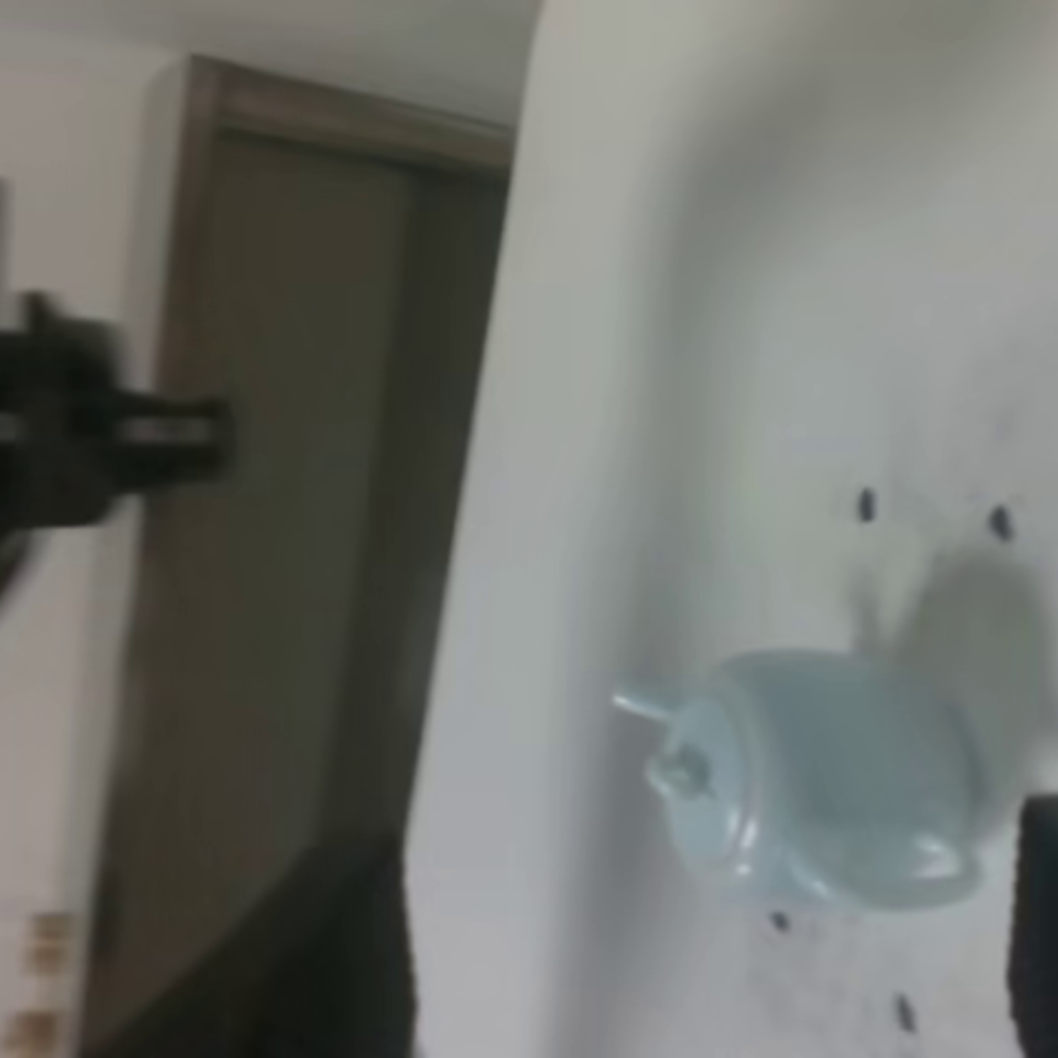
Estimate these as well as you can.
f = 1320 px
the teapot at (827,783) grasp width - 0.09 meters.
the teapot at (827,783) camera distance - 0.34 meters.
